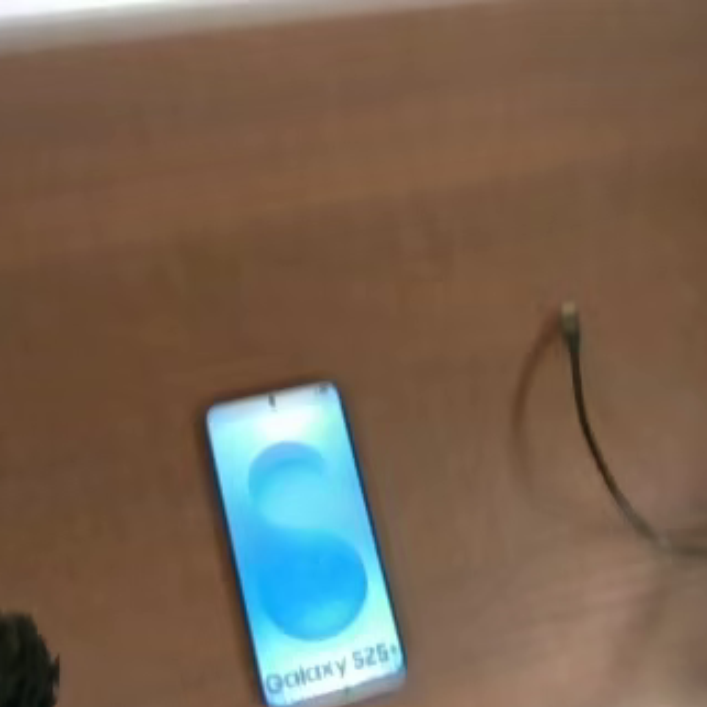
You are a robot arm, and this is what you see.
- depth of the phone
Answer in inches.
- The range from the camera to the phone is 14.4 inches.
- Please, the length of the phone in inches?
- The maximum extent of the phone is roughly 6.5 inches.
- Judging by the image, how wide do you think the phone is in inches?
- Width-wise, the phone comes in at 2.8 inches.
